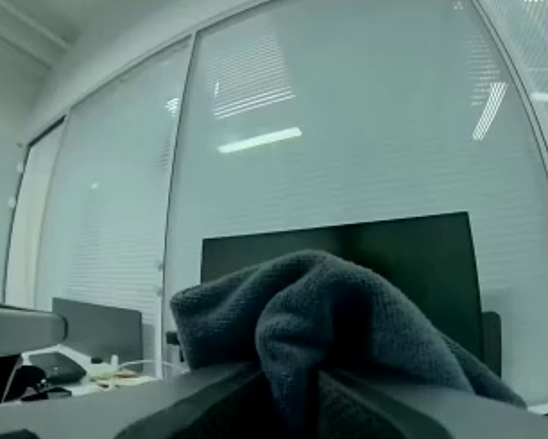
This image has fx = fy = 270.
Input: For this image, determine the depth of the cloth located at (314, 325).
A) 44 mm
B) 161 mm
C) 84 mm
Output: C)
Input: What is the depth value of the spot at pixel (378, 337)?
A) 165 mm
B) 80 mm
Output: B)
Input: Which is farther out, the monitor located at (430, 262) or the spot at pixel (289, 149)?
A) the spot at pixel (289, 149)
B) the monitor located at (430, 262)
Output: A)
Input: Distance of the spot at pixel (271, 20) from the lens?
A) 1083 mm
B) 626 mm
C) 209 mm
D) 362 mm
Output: A)
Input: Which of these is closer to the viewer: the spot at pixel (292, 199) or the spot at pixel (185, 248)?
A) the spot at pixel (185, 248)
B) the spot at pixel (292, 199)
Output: B)
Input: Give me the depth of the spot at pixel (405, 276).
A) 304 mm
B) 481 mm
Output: B)
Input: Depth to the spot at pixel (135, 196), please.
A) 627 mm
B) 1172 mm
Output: B)
